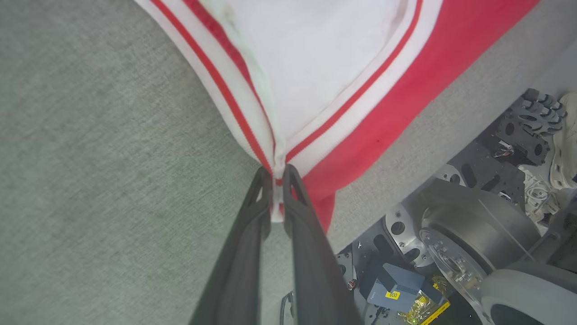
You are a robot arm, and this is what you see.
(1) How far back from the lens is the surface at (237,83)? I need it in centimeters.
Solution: 10.6
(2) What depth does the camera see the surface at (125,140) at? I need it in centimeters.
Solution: 10.5
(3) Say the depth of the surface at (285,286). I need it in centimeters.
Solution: 15.2
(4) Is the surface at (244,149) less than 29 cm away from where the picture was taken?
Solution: Yes.
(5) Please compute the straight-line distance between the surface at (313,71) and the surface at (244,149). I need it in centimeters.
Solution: 5.5
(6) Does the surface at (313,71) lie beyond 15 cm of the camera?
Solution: No.
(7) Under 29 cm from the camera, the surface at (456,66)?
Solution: Yes.
